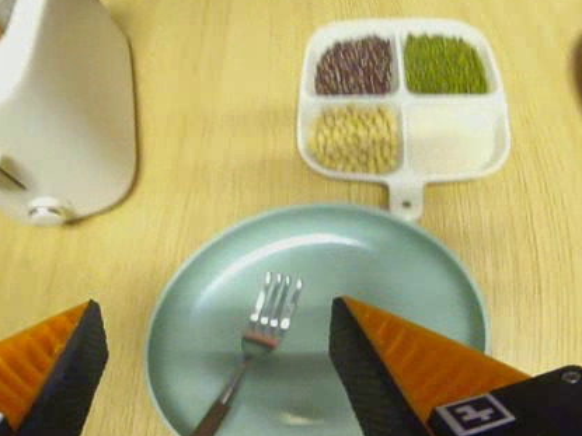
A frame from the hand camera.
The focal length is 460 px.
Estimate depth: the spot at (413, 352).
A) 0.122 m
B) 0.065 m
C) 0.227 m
A) 0.122 m
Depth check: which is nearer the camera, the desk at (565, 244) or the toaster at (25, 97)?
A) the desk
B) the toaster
B) the toaster
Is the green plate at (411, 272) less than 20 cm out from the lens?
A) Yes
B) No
B) No
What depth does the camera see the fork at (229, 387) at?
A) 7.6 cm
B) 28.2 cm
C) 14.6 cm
B) 28.2 cm
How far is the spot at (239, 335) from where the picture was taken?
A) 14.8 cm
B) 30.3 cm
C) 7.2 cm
B) 30.3 cm
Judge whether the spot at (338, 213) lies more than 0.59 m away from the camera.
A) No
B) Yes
A) No
